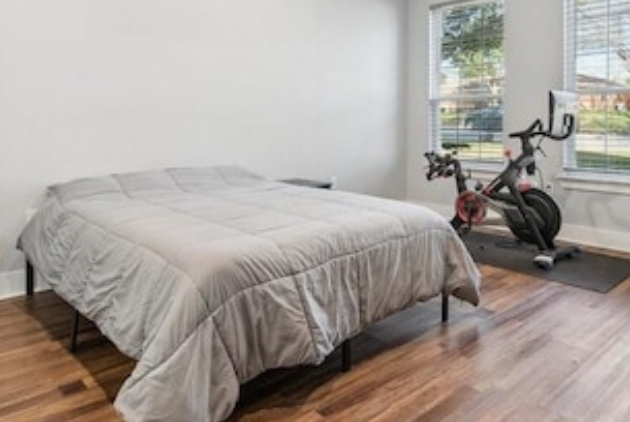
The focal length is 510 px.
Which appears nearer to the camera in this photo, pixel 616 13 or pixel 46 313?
pixel 46 313

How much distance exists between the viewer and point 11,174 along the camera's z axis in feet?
11.0

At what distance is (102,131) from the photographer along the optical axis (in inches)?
146

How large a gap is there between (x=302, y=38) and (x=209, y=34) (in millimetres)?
1032

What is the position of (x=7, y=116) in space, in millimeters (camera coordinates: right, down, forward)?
(-1977, -632, 3303)

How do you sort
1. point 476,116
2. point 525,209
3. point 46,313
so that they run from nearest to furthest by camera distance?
point 46,313 < point 525,209 < point 476,116

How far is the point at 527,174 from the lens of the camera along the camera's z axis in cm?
445

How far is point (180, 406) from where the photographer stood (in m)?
1.76

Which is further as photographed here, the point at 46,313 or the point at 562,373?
the point at 46,313

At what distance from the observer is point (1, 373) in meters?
2.50

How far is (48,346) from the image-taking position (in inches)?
109

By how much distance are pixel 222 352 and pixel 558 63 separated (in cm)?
421

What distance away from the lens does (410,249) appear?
104 inches

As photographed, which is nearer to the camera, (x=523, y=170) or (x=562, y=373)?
(x=562, y=373)

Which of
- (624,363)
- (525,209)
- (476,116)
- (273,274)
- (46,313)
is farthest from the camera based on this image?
(476,116)

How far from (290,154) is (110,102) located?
174 cm

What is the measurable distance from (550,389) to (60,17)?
3656 millimetres

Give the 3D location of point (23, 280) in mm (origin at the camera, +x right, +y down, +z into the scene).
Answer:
(-1916, 427, 3512)

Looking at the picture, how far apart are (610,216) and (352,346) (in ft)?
10.2

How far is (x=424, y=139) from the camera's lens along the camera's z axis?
5937 millimetres

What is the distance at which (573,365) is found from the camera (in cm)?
244

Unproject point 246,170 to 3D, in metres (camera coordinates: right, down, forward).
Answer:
(-0.57, -0.37, 4.33)

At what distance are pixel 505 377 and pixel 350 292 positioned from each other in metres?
0.80
